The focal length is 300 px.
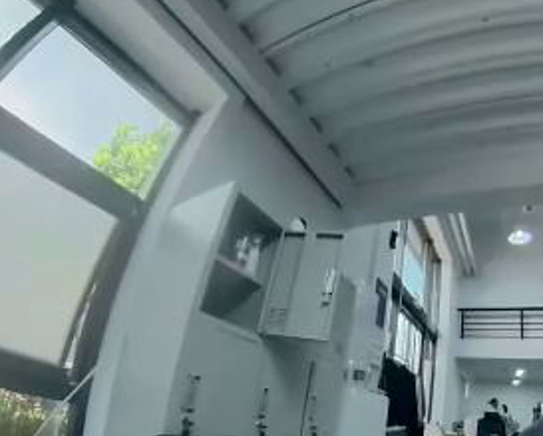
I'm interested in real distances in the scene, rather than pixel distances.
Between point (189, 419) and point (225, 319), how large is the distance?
47.7 centimetres

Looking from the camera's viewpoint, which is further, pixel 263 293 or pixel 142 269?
pixel 142 269

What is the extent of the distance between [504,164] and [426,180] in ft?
1.972

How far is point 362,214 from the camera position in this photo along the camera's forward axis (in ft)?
8.323

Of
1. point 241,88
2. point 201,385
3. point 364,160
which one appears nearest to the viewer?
point 201,385

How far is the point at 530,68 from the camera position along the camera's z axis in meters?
1.346

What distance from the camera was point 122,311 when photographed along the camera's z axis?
4.166 feet

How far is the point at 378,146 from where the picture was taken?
7.415 ft

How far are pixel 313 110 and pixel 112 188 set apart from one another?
4.421 feet

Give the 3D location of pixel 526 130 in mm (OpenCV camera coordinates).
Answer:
(1611, -733, 1626)

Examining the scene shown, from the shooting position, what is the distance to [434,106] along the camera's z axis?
1.824 m

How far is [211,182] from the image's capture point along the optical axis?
169.2 cm

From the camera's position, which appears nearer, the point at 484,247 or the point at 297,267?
the point at 297,267

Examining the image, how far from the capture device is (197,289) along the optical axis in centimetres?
93.8

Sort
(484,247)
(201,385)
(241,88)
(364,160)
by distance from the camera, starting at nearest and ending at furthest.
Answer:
(201,385) < (241,88) < (364,160) < (484,247)

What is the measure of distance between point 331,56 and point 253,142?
2.241 feet

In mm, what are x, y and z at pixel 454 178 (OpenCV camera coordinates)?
(1311, -372, 2031)

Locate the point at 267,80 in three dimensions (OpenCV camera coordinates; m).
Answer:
(-0.055, -0.845, 1.962)

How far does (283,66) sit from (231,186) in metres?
1.220

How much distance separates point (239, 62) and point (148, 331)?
1.475m

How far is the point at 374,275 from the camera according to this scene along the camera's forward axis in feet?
9.841

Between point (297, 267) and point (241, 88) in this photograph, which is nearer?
point (297, 267)

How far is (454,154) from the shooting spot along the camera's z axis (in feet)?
6.798
